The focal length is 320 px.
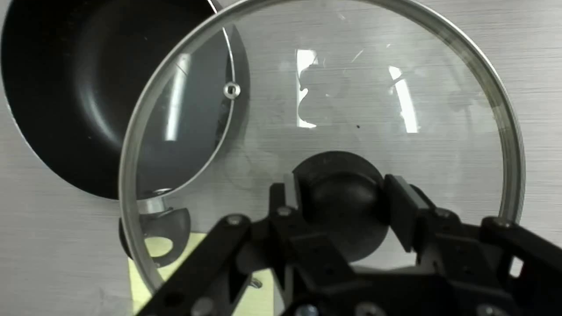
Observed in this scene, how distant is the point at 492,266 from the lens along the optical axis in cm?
11.7

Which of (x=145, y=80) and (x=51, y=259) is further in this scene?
(x=51, y=259)

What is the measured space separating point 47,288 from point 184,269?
58.7 centimetres

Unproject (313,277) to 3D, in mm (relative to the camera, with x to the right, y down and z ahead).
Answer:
(8, 32, 87)

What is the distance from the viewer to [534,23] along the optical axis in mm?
343

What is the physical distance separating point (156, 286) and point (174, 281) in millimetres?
142

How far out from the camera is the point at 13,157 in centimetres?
47.9

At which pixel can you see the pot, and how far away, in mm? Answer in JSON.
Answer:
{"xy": [74, 100], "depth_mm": 408}

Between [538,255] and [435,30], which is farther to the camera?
[435,30]

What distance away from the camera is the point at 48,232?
1.645 ft

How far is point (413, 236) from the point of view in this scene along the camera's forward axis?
135 millimetres

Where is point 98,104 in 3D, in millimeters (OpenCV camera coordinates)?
(-241, -73, 423)

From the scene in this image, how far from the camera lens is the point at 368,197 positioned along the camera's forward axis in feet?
0.51

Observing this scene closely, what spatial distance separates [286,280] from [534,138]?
0.39 meters

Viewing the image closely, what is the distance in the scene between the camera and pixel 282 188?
0.496 ft

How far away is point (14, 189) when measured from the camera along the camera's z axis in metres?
0.49

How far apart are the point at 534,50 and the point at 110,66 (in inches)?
19.59

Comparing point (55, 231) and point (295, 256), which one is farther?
point (55, 231)
